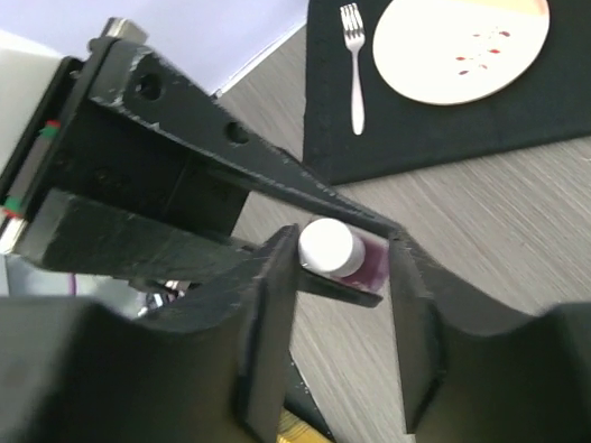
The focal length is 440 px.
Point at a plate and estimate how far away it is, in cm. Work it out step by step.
Pixel: (461, 33)
Edge pixels: (376, 62), (547, 5)
Size in the image = sqrt((547 - 376)^2 + (62 - 5)^2) = 180 px
Actual size: about 20.8 cm
Distance from the camera = focal length * actual size / size in the image = 440 * 20.8 / 180 = 50.8 cm
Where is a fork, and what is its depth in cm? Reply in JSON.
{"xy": [353, 30], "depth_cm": 59.8}
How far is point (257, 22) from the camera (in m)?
0.688
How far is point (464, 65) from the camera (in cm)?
51.3
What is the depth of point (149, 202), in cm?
15.7
